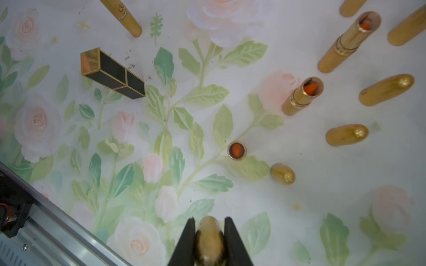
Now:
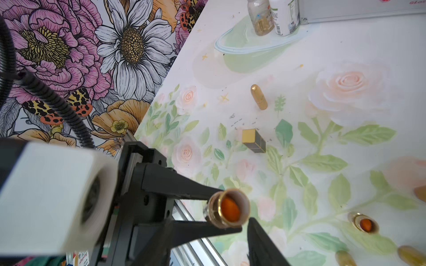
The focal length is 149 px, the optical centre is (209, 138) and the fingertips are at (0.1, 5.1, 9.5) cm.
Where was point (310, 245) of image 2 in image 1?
[199, 193]
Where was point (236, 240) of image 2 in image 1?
[122, 218]
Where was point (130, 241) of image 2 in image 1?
out of view
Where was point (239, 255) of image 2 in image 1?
[128, 235]
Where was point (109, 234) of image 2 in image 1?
out of view
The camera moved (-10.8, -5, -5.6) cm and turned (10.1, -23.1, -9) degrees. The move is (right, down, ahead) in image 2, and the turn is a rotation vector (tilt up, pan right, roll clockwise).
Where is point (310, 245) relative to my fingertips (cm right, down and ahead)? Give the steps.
Same point in image 1: (199, 193)
Lens distortion: small
With the camera's turn undone = (199, 193) rotated by (-10.1, 23.1, 9) degrees = (251, 231)
Shift in x = 251 - 310 = -59 px
Pixels from centre = 251 - 209 = 42 px
Depth = (focal length · move right - pixels from centre · move ahead) / shift = (149 · (-10.8) - 42 · (-5.6)) / (-59) = (-1609.2 - (-235.2)) / (-59) = -1374 / (-59) = 23.3 cm
Right of the camera ≈ 15.8 cm
Down from the camera ≈ 15.5 cm
From the fingertips = (right, down, depth) - fingertips = (15.8, 15.5, 23.3) - (0.1, 5.1, 9.5) = (15.7, 10.4, 13.8) cm
Between the fingers? no
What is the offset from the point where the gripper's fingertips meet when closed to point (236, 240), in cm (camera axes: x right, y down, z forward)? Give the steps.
Same point in image 1: (122, 218)
Lens distortion: small
With the camera's turn undone = (122, 218) rotated by (-10.1, 23.1, 9) degrees = (173, 230)
Shift in x = 173 - 236 = -63 px
Pixels from centre = 173 - 209 = -36 px
Depth = (focal length · move right - pixels from centre · move ahead) / shift = (149 · (-10.8) - (-36) · (-5.6)) / (-63) = (-1609.2 - 201.6) / (-63) = -1810.8 / (-63) = 28.7 cm
Right of the camera ≈ 5.2 cm
Down from the camera ≈ 18.2 cm
From the fingertips = (right, down, depth) - fingertips = (5.2, 18.2, 28.7) - (0.1, 5.1, 9.5) = (5.1, 13.1, 19.2) cm
Between the fingers? no
